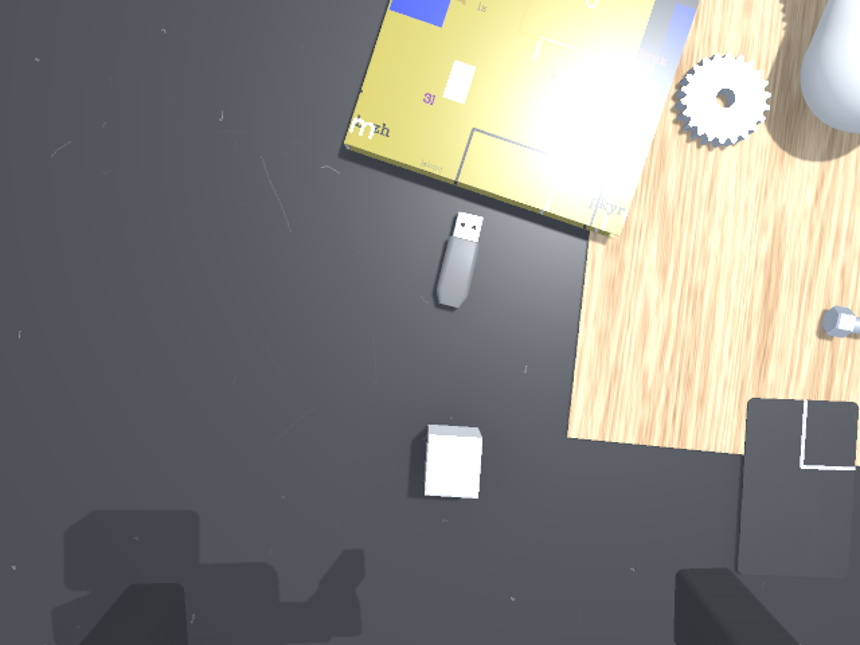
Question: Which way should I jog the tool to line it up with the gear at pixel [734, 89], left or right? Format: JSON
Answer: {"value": "right"}

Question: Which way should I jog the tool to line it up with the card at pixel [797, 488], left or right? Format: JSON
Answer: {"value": "right"}

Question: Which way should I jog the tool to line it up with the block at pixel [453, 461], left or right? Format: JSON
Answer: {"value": "right"}

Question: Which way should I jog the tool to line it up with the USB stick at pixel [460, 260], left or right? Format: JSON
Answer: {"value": "right"}

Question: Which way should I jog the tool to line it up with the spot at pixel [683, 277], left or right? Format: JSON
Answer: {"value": "right"}

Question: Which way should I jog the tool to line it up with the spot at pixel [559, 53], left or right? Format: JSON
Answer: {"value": "right"}

